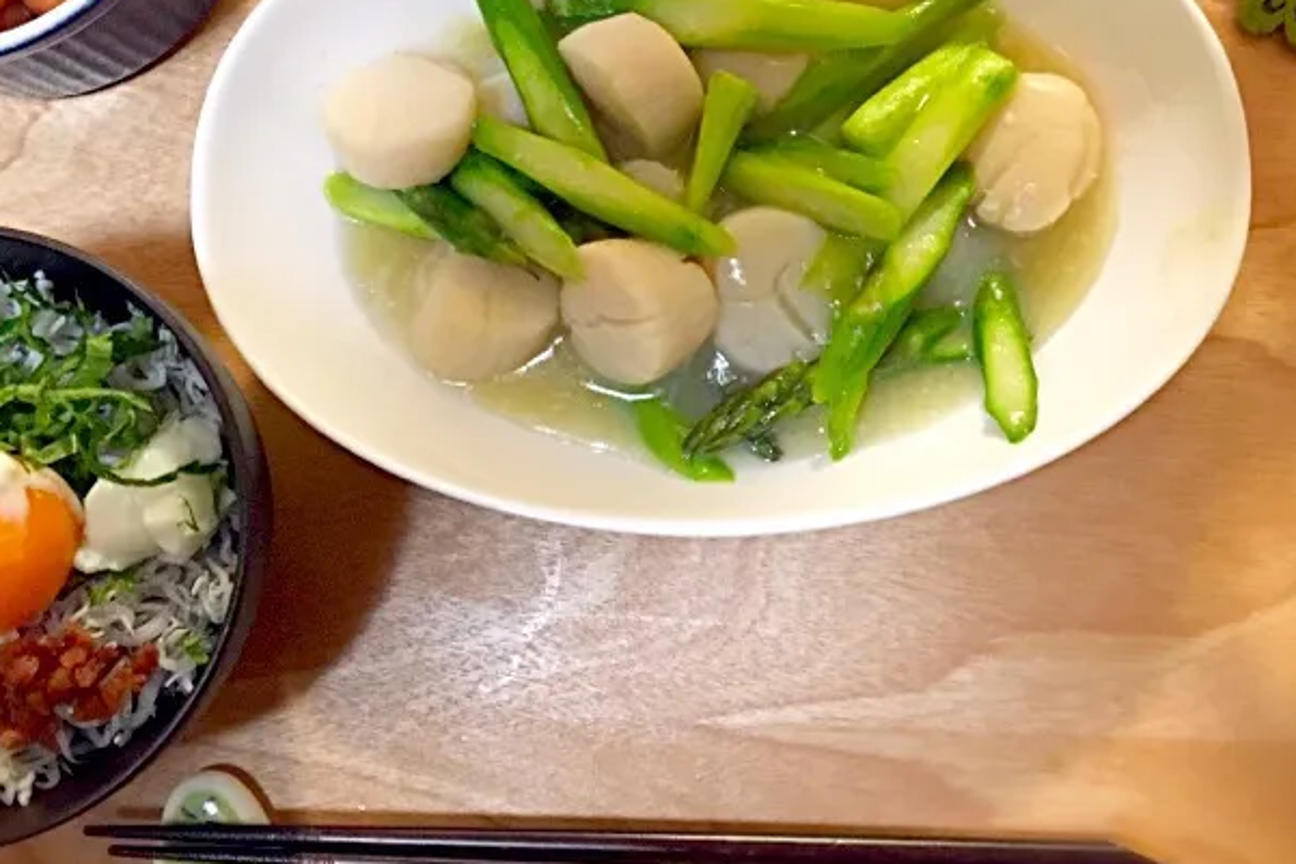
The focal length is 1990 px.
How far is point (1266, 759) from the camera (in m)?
0.401
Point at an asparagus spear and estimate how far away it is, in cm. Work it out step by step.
Position in the image: (885, 307)
Edges: (826, 442), (962, 166)
Size in pixels = √((962 − 826)² + (442 − 166)²) = 308 px
Real size ≈ 6.7 cm
Depth = focal length × real size / size in pixels = 1990 × 6.7 / 308 = 43.3 cm
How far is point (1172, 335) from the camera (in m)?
0.406
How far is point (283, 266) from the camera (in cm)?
42.6
